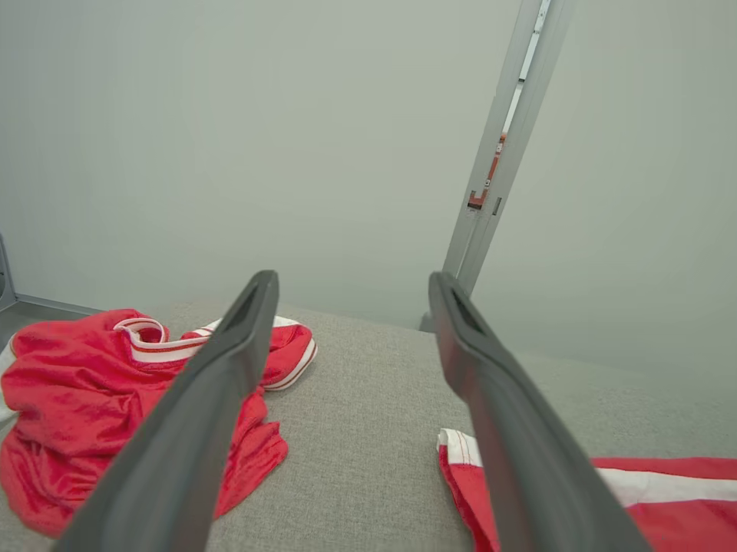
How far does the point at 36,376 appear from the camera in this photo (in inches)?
9.79

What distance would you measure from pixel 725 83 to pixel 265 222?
822 mm

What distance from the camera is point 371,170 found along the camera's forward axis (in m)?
0.69

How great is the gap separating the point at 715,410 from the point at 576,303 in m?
0.33

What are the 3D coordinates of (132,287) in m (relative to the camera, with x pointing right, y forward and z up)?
(-0.537, 0.810, -0.028)

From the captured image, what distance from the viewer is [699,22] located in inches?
22.47

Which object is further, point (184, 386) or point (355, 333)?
point (355, 333)

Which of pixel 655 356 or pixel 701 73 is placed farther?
pixel 655 356

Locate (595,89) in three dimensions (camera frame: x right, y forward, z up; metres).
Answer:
(0.371, 0.619, 0.306)

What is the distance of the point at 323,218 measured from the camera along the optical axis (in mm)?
729

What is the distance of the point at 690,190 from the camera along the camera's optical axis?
2.230 feet

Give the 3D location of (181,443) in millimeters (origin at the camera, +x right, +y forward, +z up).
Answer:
(-32, 63, -29)

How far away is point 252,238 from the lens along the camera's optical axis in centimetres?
75.1

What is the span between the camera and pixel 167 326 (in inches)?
15.85

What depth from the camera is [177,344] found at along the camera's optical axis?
0.29 meters

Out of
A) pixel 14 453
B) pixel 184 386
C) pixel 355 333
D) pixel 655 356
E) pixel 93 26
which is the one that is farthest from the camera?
pixel 655 356

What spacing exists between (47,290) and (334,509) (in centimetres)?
93.7

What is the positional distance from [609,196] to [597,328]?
28.1 cm

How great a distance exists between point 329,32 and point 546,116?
15.25 inches

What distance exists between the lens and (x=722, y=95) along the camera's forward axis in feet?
2.01

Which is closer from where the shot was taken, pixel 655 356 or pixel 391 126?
pixel 391 126

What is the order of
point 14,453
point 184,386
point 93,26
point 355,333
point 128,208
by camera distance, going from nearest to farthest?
point 184,386, point 14,453, point 355,333, point 93,26, point 128,208

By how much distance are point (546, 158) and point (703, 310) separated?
18.32 inches
